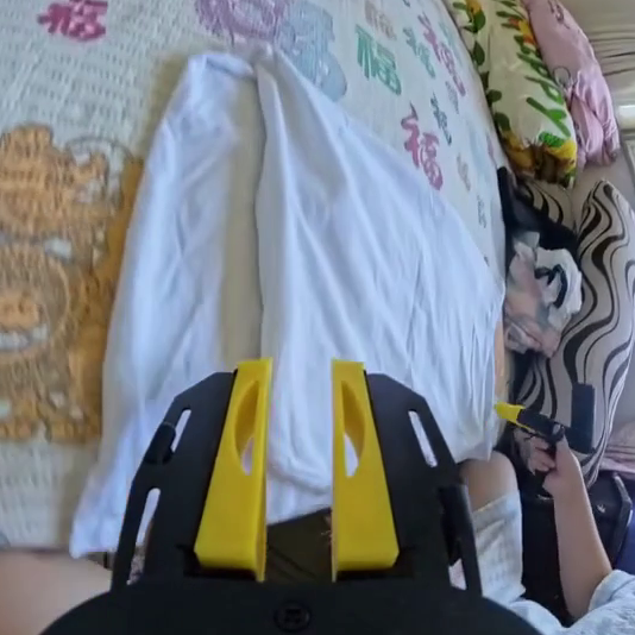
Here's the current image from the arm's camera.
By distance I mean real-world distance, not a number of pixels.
Input: Between pixel (261,124) and pixel (465,412), what's the distance?
Output: About 594 mm apart.
Input: Is pixel (501,161) more remote from the camera than pixel (458,335)?
Output: yes
Input: Check whether pixel (54,213) lies at a greater depth than pixel (261,124).
Output: no
Input: which one is more distant pixel (328,207) or pixel (465,412)
Output: Pixel (465,412).
Input: Tell me the distance between pixel (143,75) and pixel (328,207).
Output: It's about 205 mm.
Input: Tell me the distance from the viewpoint to pixel (143,75).
Output: 214 mm, roughly.
